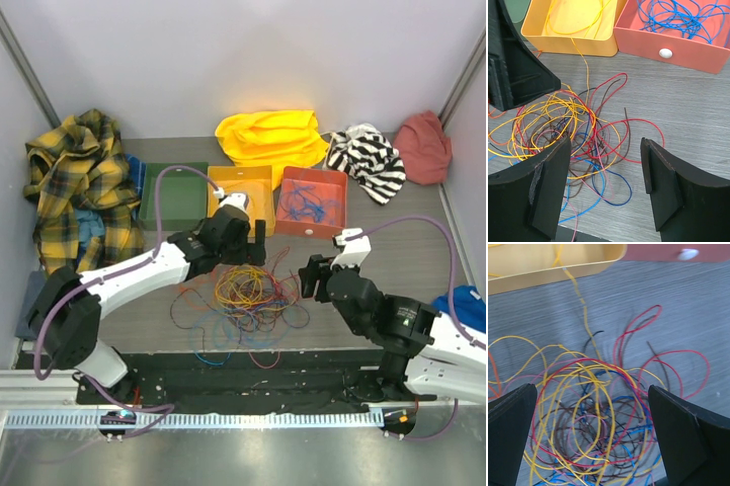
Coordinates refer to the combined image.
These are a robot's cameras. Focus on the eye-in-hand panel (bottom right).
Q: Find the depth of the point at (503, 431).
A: 9.1 centimetres
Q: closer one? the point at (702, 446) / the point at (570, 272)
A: the point at (702, 446)
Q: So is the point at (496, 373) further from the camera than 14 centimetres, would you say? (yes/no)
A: yes
